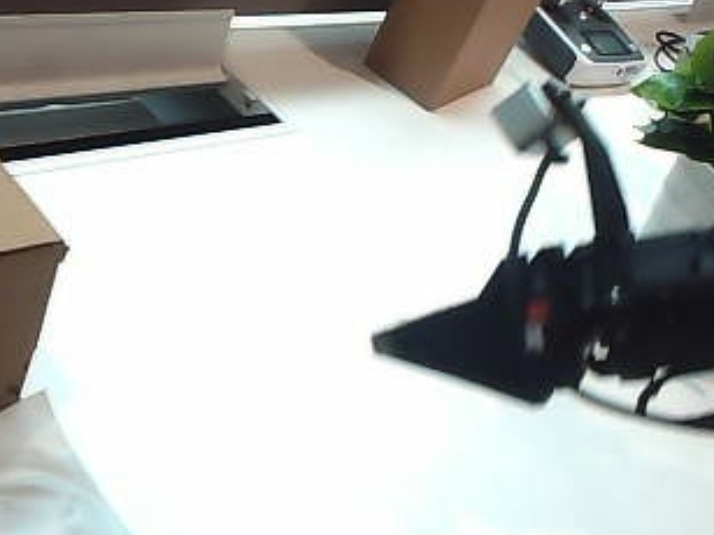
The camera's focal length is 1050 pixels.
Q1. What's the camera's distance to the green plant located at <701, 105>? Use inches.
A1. Roughly 35.8 inches

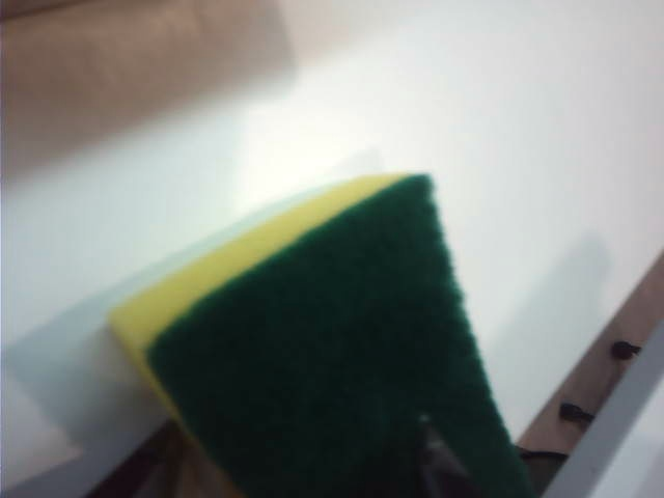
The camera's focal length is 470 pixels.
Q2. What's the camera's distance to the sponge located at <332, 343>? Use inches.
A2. Roughly 4.1 inches

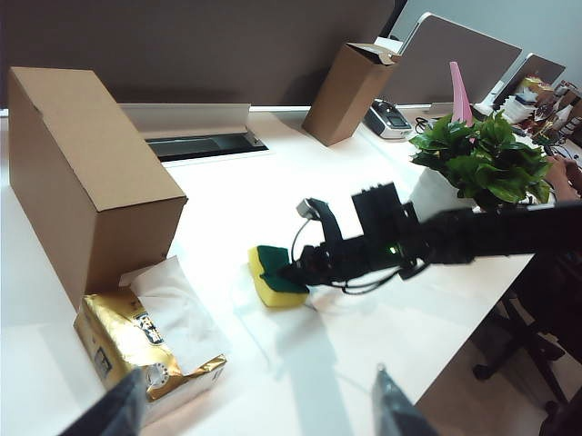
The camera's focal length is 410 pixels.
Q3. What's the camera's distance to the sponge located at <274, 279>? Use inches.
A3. Roughly 24.2 inches

